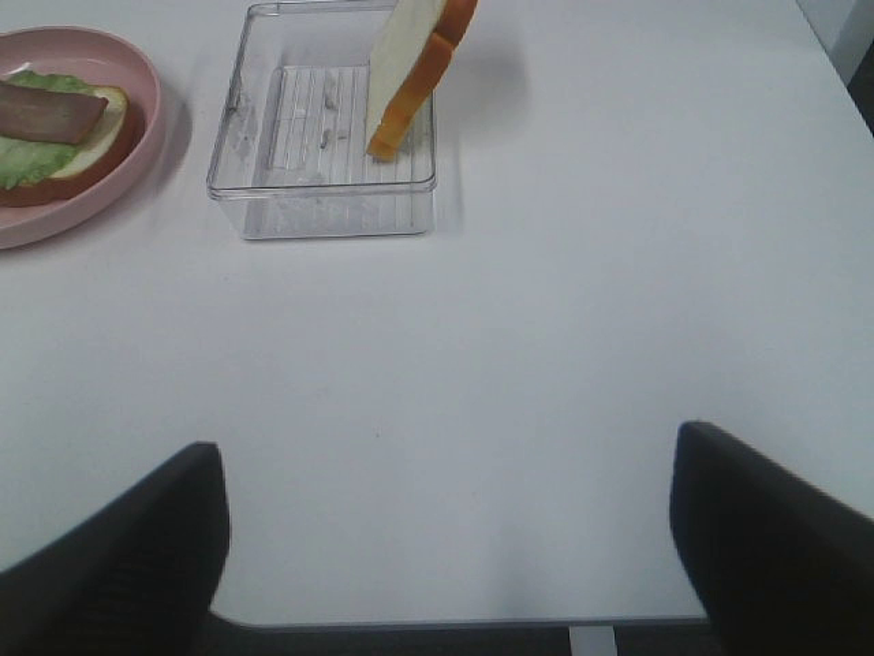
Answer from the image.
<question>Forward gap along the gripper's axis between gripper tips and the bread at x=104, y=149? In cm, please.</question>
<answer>Around 35.6 cm</answer>
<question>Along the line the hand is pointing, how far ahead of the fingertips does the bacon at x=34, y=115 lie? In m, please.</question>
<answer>Around 0.369 m</answer>
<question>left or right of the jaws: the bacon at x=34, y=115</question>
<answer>Left</answer>
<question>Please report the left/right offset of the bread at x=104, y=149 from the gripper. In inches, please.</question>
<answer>8.2 in to the left</answer>
